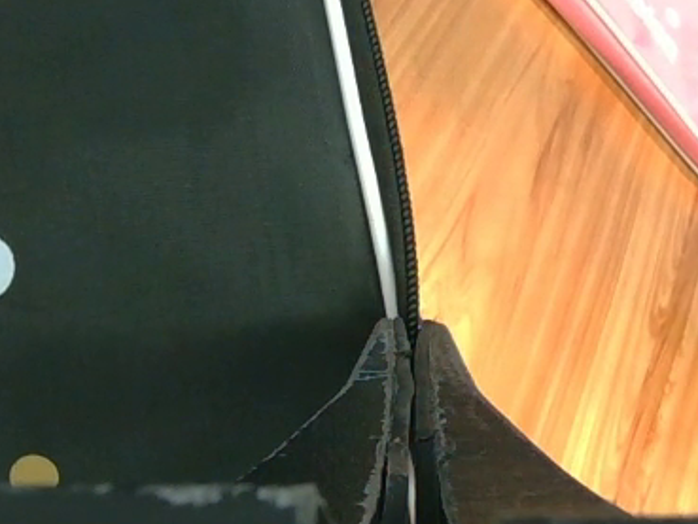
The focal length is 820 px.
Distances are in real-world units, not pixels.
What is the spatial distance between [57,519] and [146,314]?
120 millimetres

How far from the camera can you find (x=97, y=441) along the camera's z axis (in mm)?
154

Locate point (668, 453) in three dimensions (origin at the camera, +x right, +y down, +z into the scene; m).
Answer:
(0.136, 0.081, 0.339)

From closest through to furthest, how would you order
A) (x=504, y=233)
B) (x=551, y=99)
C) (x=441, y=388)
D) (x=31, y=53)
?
1. (x=441, y=388)
2. (x=31, y=53)
3. (x=504, y=233)
4. (x=551, y=99)

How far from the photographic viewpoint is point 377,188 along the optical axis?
150 mm

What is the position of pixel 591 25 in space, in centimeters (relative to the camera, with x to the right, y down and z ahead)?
(10.4, -10.1, 34.0)

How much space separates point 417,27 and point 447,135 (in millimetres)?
42

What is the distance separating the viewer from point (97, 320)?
0.15m

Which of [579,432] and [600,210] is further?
[600,210]

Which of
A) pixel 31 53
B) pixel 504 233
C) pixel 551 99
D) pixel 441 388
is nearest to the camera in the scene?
pixel 441 388

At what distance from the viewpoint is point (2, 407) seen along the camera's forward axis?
153mm

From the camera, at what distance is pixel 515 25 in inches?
12.99

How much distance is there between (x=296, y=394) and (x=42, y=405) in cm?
4.5

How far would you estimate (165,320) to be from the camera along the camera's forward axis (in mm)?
152

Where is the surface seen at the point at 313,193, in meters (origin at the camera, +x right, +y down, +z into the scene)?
(-0.006, -0.012, 0.150)

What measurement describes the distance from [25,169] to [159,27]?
0.114 ft

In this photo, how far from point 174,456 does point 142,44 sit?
0.07 meters

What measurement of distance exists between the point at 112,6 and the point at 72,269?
4.8 centimetres

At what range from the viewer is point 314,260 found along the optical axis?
0.15m

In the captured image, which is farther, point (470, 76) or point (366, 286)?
point (470, 76)

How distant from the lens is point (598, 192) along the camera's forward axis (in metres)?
0.34

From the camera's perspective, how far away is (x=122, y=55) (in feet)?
0.49

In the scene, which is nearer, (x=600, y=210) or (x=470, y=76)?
(x=470, y=76)
